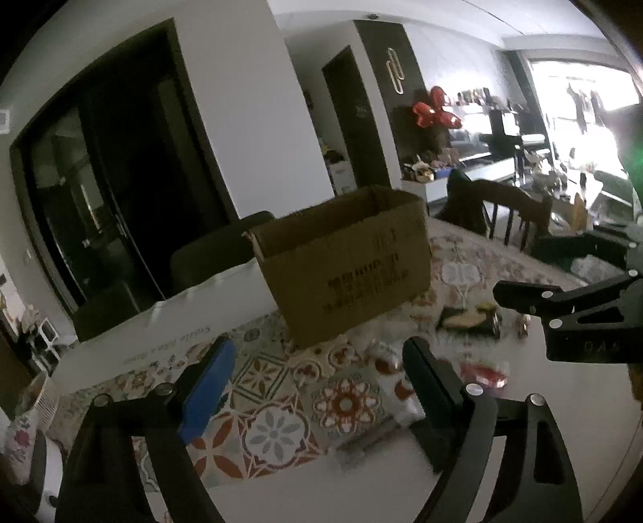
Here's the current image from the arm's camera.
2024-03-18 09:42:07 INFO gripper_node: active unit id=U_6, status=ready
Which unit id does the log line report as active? The active unit id is U_6.
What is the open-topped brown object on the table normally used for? Packing and carrying things
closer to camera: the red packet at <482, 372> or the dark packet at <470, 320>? The red packet.
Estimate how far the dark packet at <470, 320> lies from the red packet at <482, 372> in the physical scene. About 0.08 m.
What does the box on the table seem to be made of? Cardboard
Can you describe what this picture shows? A wide-angle view of a home interior shows an open box and small packets on a dining table with a patterned cloth, with black gripper parts in the foreground and dark doors, chairs and a bright window behind.
